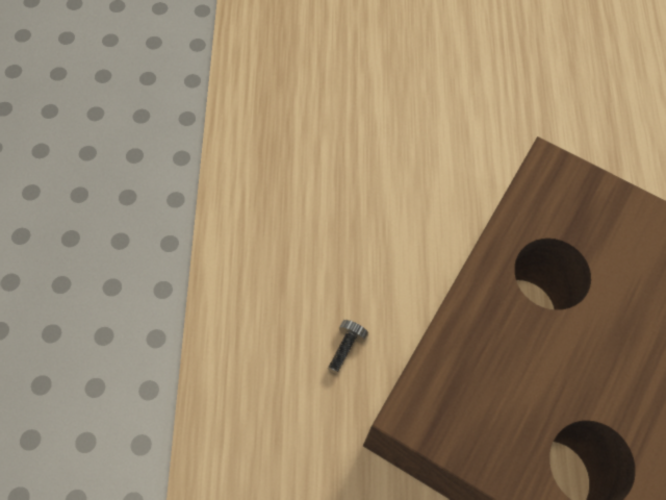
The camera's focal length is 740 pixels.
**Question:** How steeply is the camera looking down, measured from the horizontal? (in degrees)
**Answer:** ~66°

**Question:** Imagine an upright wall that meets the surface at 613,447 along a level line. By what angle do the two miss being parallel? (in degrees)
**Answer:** ~0°

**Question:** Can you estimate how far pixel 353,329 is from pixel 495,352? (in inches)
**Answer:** ~2.4 inches

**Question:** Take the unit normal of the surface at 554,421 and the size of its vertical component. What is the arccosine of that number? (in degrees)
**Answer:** ~0°

